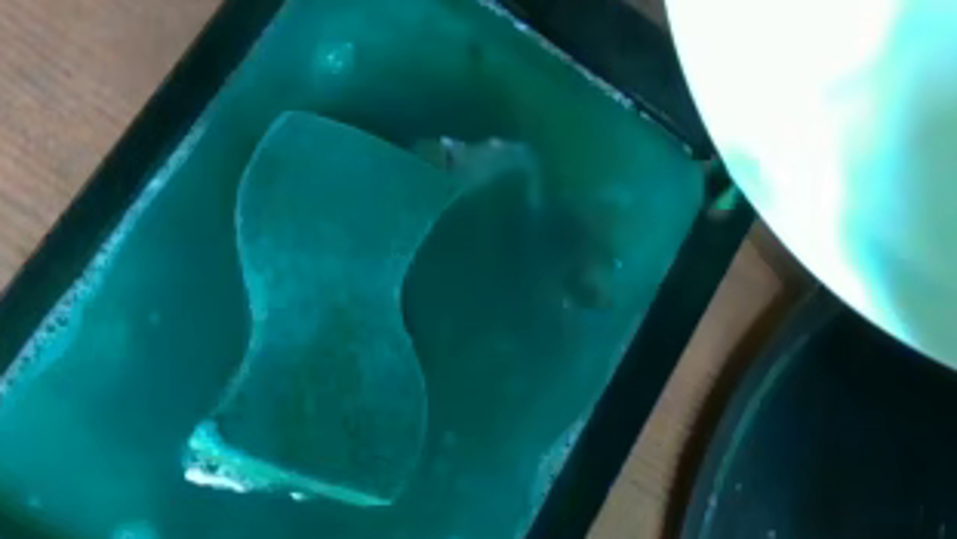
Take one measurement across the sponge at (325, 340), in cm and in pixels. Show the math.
Actual size: about 12.6 cm
Edges: (296, 494), (366, 134)
Size in the image = sqrt((366 - 296)^2 + (494 - 134)^2) = 367 px
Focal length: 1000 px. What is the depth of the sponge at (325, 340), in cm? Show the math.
Distance = focal length * actual size / size in the image = 1000 * 12.6 / 367 = 34.3 cm
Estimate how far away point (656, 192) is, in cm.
38.2
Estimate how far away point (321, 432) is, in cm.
32.6
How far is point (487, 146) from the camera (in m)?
0.365
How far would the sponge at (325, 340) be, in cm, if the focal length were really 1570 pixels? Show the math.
Distance = focal length * actual size / size in the image = 1570 * 12.6 / 367 = 53.9 cm
